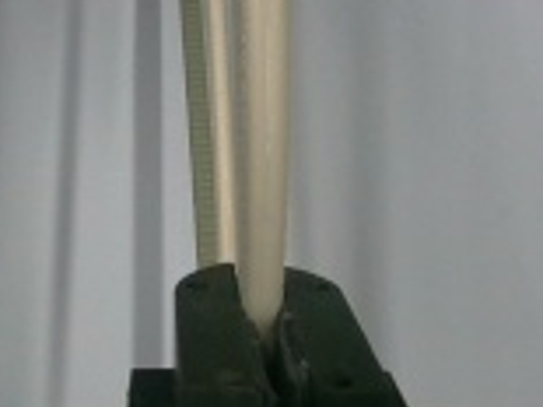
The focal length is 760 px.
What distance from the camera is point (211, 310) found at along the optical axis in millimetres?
109

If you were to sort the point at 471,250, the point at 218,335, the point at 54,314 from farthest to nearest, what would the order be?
1. the point at 471,250
2. the point at 54,314
3. the point at 218,335

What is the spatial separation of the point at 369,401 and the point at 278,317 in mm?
31

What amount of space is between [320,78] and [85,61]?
0.07m

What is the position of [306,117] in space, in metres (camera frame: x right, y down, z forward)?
(0.010, -0.026, 0.245)

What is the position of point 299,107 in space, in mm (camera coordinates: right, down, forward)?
(8, -30, 245)

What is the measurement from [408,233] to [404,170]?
0.066 feet

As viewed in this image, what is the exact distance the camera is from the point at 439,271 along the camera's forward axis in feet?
0.78

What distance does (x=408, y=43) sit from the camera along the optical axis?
25.7 centimetres

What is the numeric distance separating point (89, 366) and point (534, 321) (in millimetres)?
133

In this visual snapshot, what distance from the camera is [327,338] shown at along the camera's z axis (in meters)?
0.10

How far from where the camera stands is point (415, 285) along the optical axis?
0.23 meters

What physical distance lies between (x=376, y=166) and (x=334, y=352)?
15.6 cm

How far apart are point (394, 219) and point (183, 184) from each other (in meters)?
0.07

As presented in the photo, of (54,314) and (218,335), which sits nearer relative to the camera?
(218,335)

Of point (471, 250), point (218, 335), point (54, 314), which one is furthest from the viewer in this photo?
point (471, 250)

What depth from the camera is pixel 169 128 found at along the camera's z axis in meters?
0.24

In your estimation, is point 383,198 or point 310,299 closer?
point 310,299

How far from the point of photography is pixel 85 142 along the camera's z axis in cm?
23.4

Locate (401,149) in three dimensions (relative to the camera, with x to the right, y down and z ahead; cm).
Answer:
(3.9, -1.6, 24.6)

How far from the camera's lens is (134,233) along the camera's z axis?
22.8cm

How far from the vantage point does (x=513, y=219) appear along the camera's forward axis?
0.24 metres

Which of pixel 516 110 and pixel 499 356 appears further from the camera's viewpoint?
pixel 516 110
